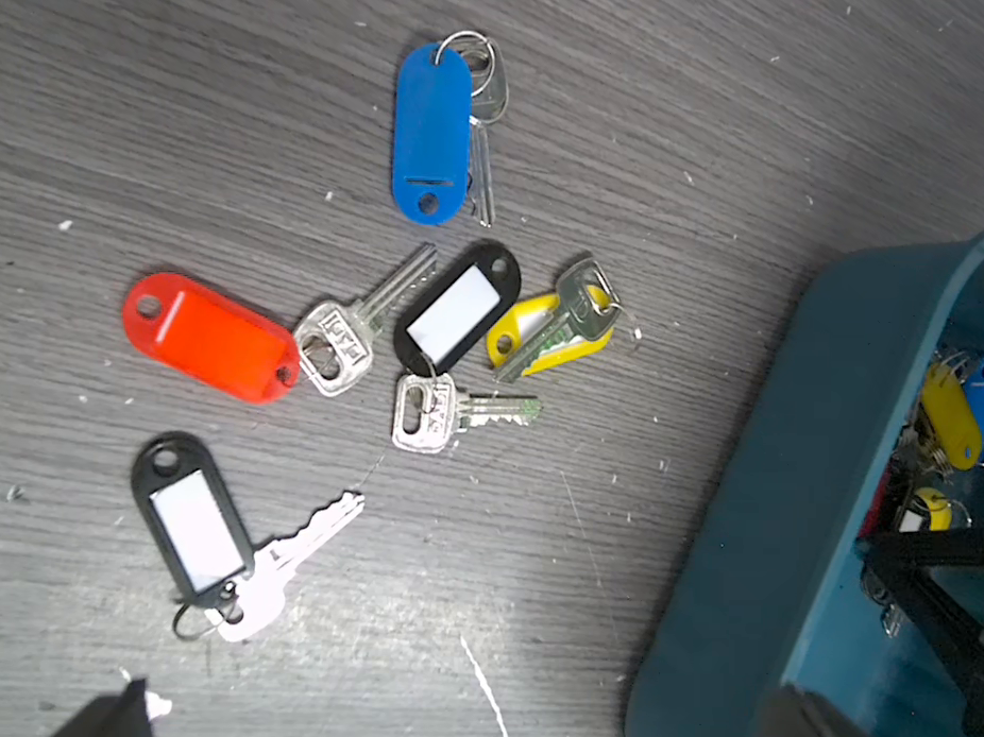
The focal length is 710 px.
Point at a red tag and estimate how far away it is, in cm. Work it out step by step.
Location: (192, 329)
Edge pixels: (128, 297), (298, 380)
Apparent size = sqrt((298 - 128)**2 + (380 - 297)**2) = 189 px
Actual size ~ 5.0 cm
Distance from the camera = focal length * actual size / apparent size = 710 * 5.0 / 189 = 18.8 cm
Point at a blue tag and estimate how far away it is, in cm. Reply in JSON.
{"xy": [434, 90], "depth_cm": 20.8}
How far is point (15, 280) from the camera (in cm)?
17.9
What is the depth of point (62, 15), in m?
0.176
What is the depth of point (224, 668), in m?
0.210
